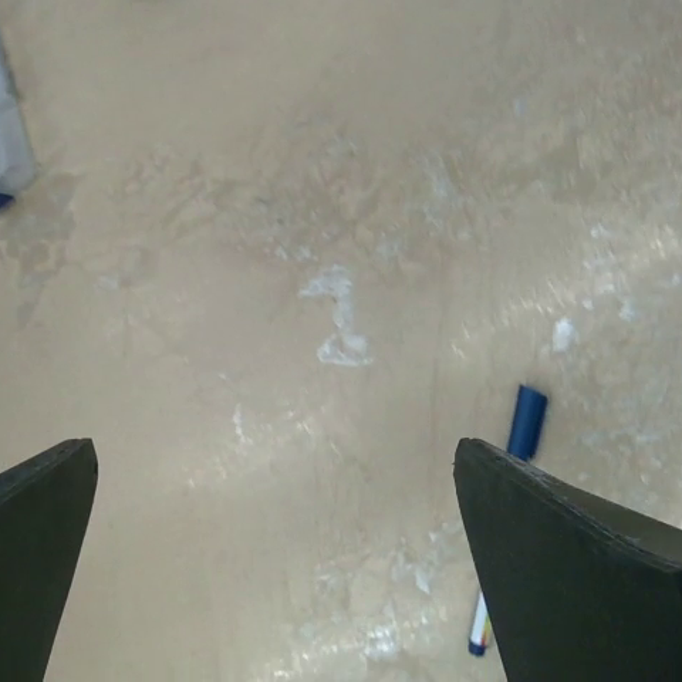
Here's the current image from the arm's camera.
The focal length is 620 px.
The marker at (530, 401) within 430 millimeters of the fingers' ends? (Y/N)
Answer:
Y.
